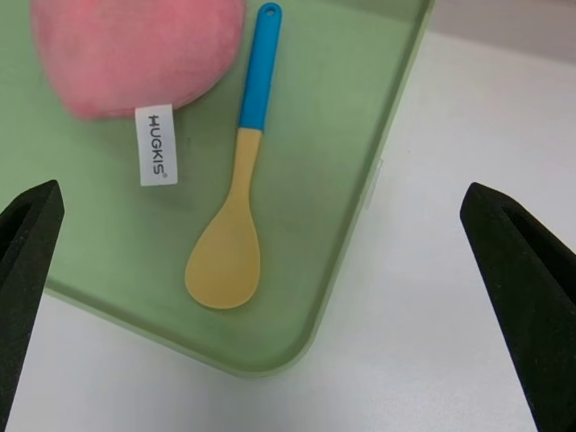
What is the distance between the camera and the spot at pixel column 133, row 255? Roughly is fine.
12 inches.
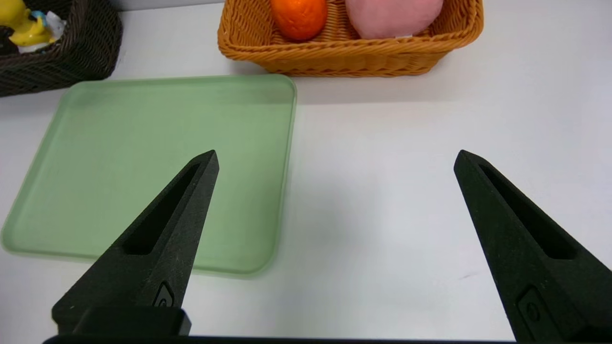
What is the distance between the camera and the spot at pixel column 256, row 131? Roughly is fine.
16 inches.
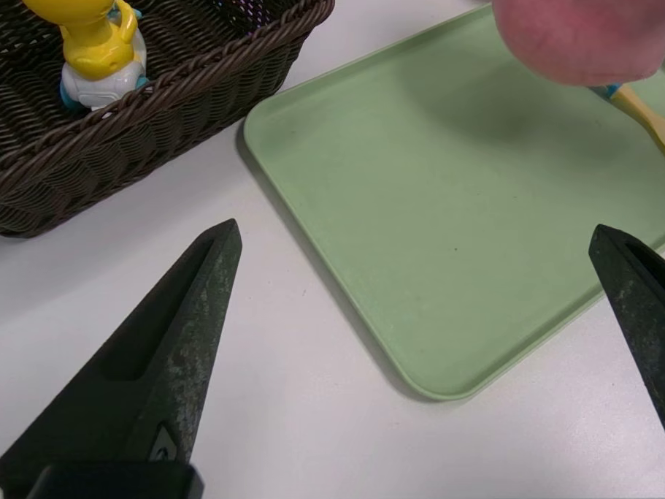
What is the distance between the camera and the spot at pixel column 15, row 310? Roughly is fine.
13 inches.
